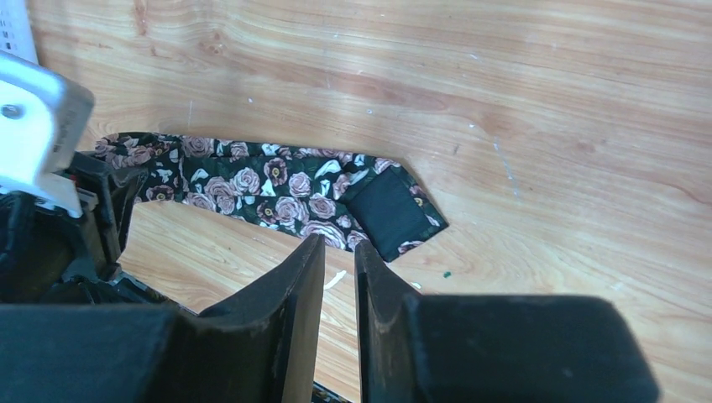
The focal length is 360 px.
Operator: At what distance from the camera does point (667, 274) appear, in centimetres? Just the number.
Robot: 19.8
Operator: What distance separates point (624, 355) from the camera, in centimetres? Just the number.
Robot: 3.1
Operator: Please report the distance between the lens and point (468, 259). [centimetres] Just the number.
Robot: 24.4
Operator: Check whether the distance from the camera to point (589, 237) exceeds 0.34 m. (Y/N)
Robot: N
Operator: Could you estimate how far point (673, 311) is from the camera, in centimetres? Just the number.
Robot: 20.1
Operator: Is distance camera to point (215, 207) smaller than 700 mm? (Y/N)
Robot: Y
